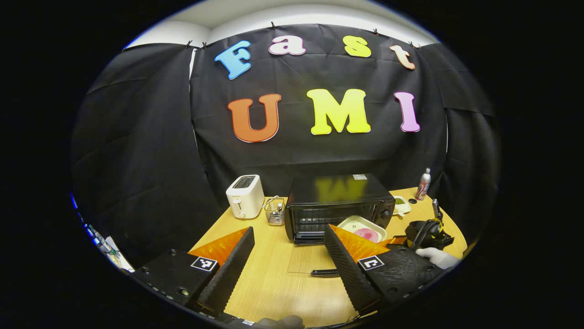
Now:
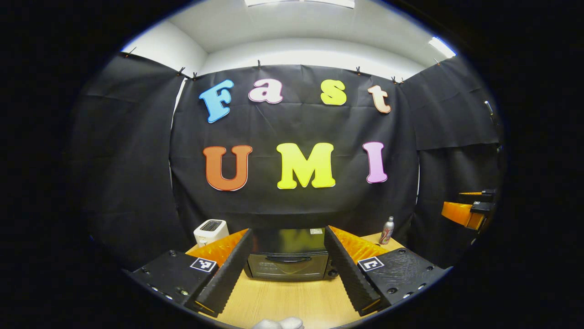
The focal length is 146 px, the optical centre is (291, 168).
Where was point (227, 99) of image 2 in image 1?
[246, 56]
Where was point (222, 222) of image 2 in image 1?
[256, 177]
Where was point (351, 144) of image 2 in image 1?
[382, 92]
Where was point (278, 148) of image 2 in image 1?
[308, 94]
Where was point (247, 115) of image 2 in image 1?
[271, 66]
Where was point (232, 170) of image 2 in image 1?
[261, 120]
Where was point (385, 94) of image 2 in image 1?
[407, 53]
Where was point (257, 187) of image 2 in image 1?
[289, 134]
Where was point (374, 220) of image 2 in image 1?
[408, 173]
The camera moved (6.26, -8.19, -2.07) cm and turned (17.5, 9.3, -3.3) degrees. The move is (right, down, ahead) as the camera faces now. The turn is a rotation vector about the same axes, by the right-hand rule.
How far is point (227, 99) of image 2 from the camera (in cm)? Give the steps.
Same point in image 1: (246, 56)
Lens distortion: too large to triangulate
Depth ≈ 75.6 cm
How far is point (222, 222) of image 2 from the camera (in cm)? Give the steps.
Same point in image 1: (256, 177)
Lens distortion: too large to triangulate
Depth ≈ 63.1 cm
